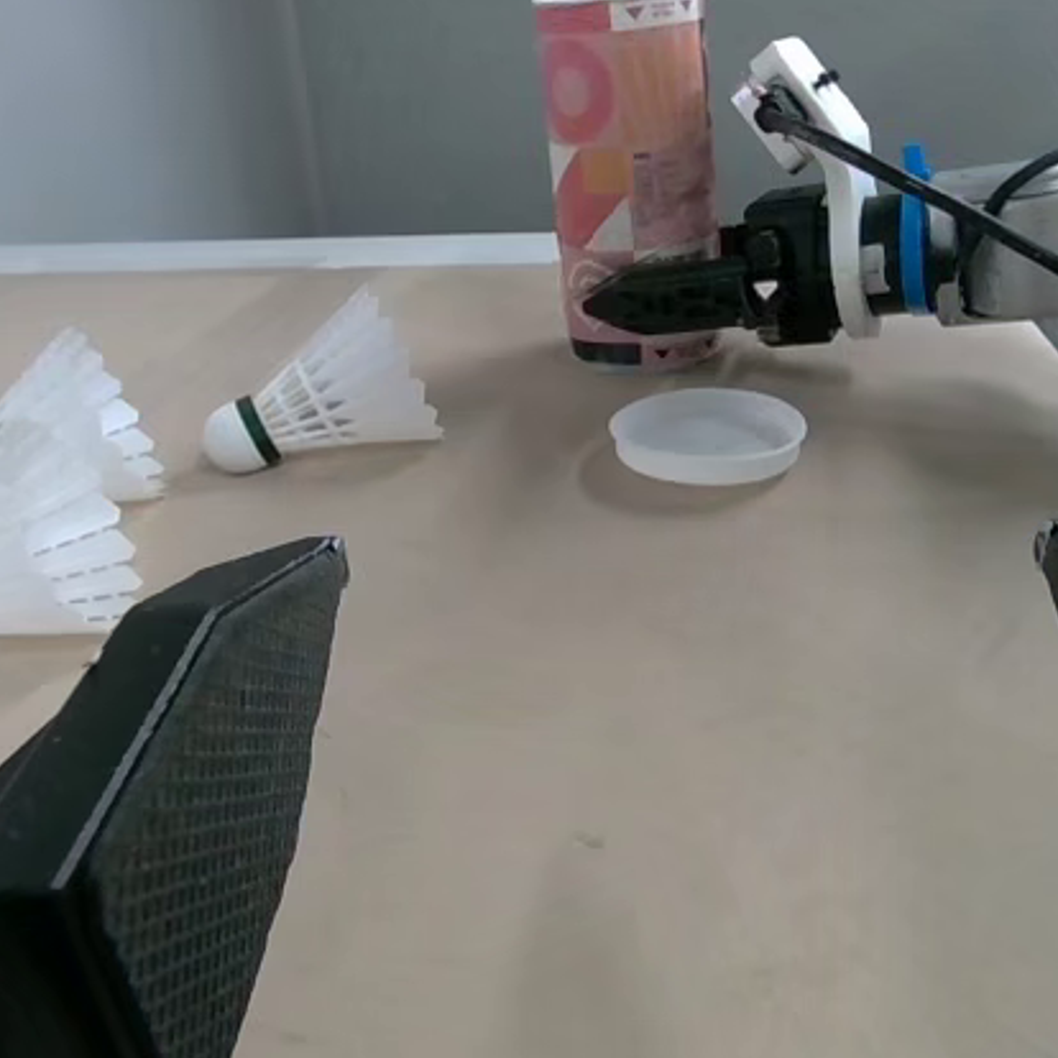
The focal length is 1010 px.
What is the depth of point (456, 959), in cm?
18.1
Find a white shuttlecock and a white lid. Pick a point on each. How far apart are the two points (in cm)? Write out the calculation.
White shuttlecock: at (346, 392), depth ≈ 37.2 cm
White lid: at (704, 435), depth ≈ 38.1 cm
Offset across the image ≈ 13.4 cm
Depth offset = 38.1 - 37.2 = 0.9 cm
Distance = sqrt(offset across the image^2 + depth offset^2) = sqrt(13.4^2 + 0.9^2) = 13.4 cm
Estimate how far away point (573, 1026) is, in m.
0.17
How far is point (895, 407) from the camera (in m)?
0.41
